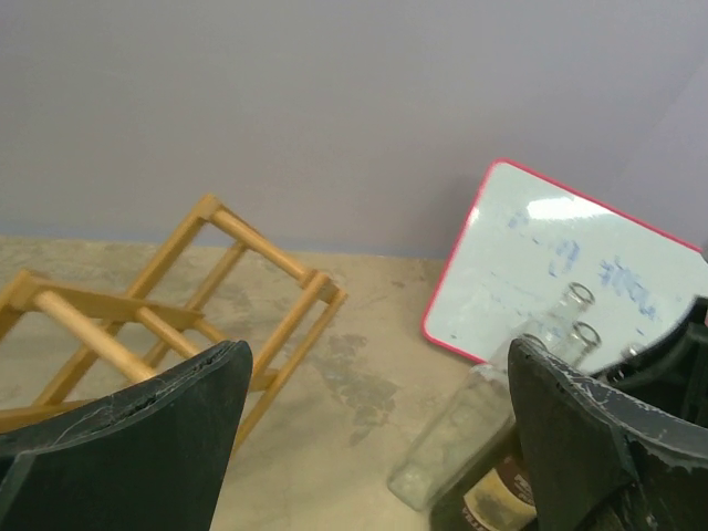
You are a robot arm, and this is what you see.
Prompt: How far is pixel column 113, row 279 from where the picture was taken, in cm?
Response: It's 63 centimeters away.

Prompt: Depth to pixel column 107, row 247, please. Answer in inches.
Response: Somewhere near 26 inches.

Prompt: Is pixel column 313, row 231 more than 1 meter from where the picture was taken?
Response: no

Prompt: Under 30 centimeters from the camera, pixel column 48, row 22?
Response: no

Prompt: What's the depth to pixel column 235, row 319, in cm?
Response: Estimated at 64 centimeters.

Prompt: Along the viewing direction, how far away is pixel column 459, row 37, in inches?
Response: 24 inches or so.

